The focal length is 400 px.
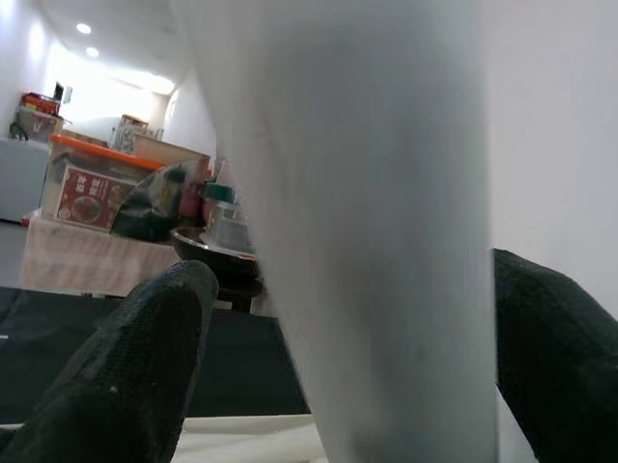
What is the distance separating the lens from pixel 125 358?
6.3 cm

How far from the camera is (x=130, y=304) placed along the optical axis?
0.07 meters

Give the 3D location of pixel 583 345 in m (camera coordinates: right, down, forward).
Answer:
(0.043, 0.018, 0.062)

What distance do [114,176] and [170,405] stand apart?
129.7 centimetres

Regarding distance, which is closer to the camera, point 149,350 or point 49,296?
point 149,350

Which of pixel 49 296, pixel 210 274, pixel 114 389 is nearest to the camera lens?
pixel 114 389

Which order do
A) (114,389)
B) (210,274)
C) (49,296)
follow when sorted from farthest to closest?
(49,296) > (210,274) > (114,389)

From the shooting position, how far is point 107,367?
6.1 cm

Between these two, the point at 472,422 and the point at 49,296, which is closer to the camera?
the point at 472,422

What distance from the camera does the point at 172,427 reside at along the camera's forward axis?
69 millimetres

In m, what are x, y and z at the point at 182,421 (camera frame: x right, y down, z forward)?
(-0.025, 0.036, 0.074)

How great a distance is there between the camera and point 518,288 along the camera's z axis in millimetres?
74

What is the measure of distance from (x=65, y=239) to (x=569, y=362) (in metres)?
1.35

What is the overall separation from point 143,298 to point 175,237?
109.6cm

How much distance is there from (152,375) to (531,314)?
6.7 cm

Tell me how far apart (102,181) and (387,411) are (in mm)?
1321

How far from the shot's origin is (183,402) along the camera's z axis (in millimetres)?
76

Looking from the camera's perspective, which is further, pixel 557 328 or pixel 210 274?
pixel 210 274

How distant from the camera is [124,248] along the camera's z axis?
4.072 ft

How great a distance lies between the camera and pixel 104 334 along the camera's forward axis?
0.07 m

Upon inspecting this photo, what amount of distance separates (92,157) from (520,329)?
1.33 meters

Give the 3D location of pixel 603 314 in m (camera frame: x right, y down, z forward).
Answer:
(0.049, 0.014, 0.066)

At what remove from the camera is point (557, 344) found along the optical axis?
0.07 m
